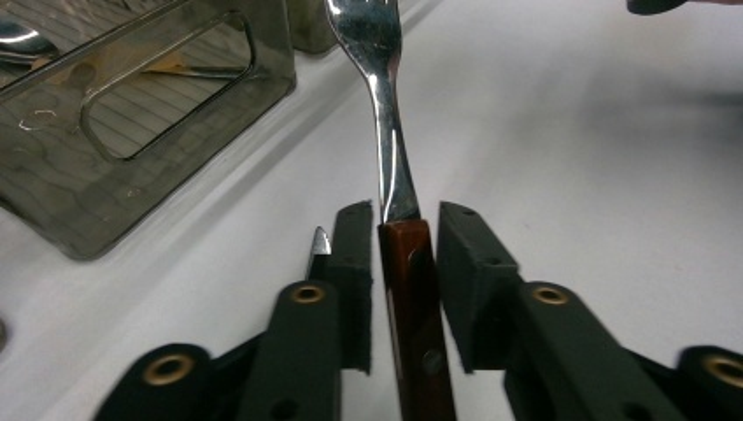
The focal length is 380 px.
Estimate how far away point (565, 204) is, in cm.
19.2
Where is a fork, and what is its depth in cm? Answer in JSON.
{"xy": [365, 20], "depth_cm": 9.7}
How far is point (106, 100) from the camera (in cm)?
21.9
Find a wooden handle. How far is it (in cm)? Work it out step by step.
Pixel: (410, 285)
Endpoints: (391, 325), (440, 318)
Span in the image = sqrt((440 - 391)^2 + (325 - 318)^2) = 49 px
Physical span ≈ 1.1 cm
Distance from the camera = focal length * physical span / span in the image = 380 * 1.1 / 49 = 8.5 cm
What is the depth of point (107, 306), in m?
0.151
